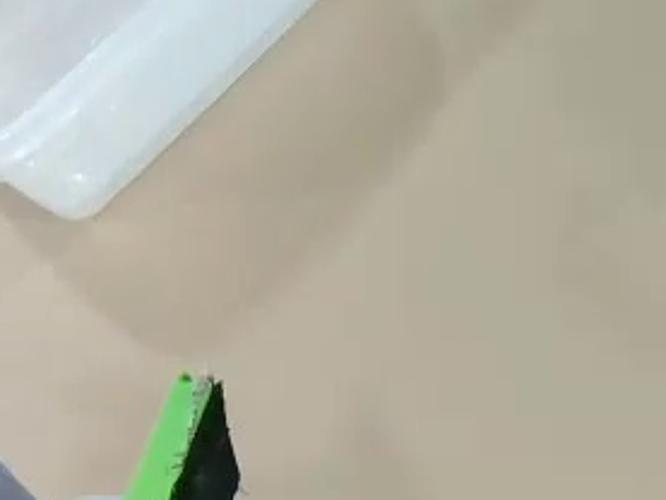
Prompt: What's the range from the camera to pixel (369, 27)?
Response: 50.9 centimeters

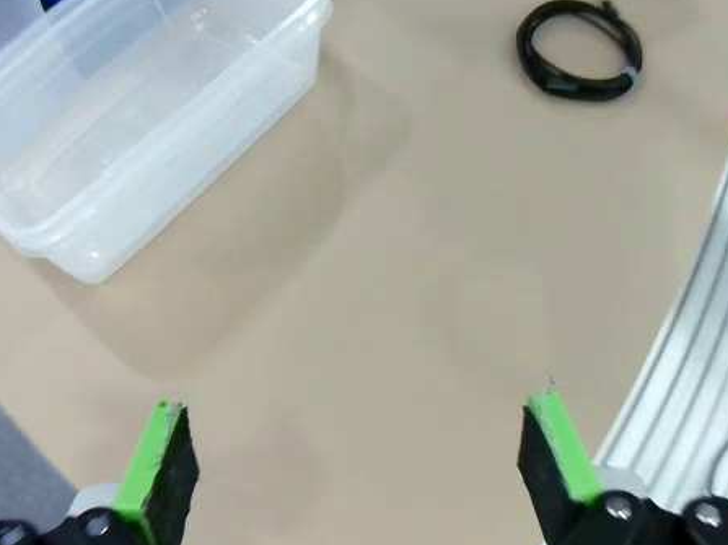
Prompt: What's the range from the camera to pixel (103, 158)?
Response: 50.1 centimeters

